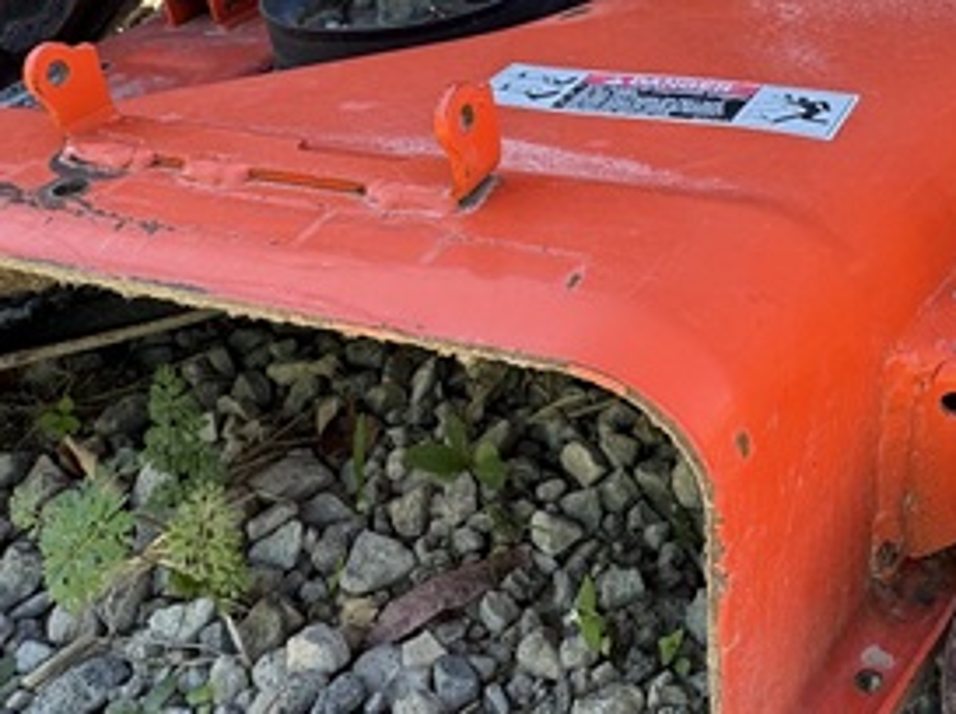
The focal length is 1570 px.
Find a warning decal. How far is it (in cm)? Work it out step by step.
Location: (677, 99)
Edges: (495, 85), (852, 113)
Apparent size = sqrt((852 - 495)**2 + (113 - 85)**2) = 358 px
True size ~ 18.7 cm
Distance = focal length * true size / apparent size = 1570 * 18.7 / 358 = 82.0 cm
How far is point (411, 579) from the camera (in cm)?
91.3
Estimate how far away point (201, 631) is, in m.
0.892
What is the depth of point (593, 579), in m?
0.886
